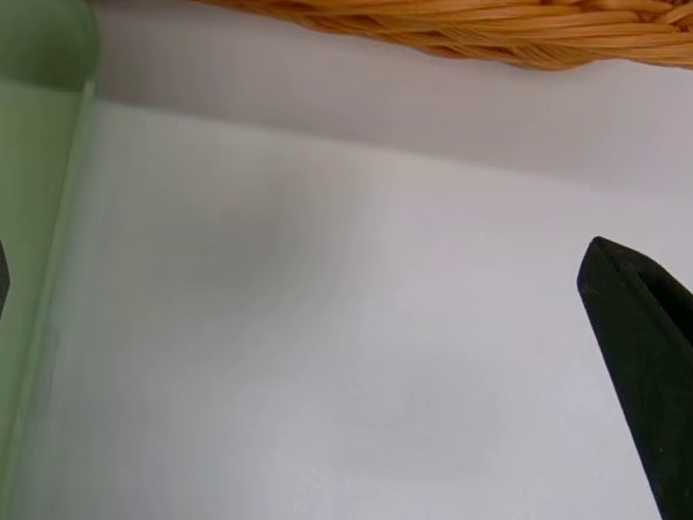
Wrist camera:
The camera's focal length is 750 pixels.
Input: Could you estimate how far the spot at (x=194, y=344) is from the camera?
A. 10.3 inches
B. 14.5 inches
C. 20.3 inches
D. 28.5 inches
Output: A
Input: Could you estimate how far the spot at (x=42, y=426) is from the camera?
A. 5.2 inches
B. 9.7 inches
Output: B
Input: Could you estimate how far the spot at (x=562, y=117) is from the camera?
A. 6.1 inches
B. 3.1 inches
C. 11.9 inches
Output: C
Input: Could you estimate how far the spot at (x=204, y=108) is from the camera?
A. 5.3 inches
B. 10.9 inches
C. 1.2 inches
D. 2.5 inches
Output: B
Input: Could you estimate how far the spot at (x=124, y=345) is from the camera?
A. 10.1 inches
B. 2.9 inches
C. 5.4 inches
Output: A
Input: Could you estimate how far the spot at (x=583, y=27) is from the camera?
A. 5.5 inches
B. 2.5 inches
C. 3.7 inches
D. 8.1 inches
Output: D
